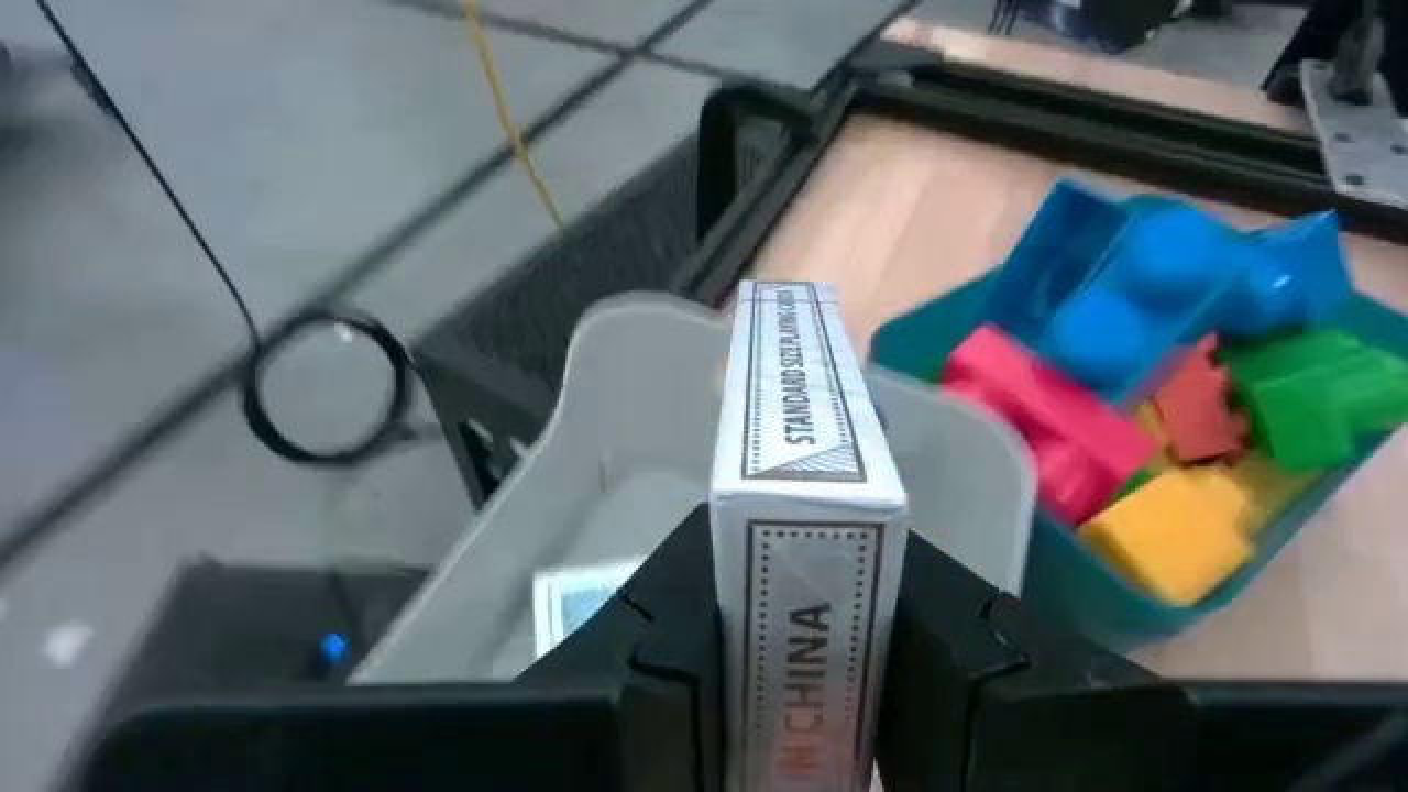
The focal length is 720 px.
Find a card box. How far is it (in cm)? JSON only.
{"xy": [797, 476], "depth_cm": 6.9}
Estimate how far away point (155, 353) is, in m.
1.494
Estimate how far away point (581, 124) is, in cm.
215.4
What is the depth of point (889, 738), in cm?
7.7
